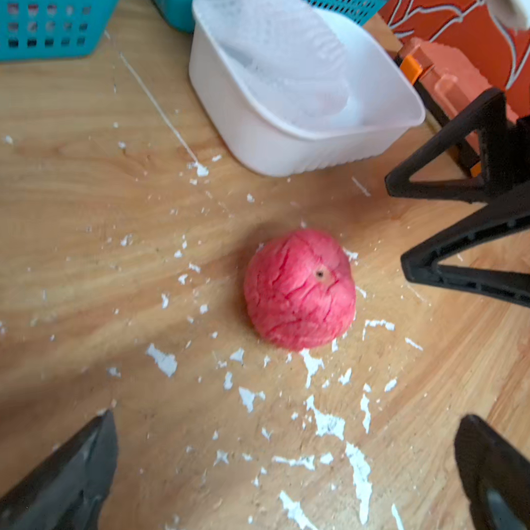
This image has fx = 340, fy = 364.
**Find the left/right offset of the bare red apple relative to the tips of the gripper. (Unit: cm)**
right by 0.6 cm

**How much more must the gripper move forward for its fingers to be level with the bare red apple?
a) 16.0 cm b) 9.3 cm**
b) 9.3 cm

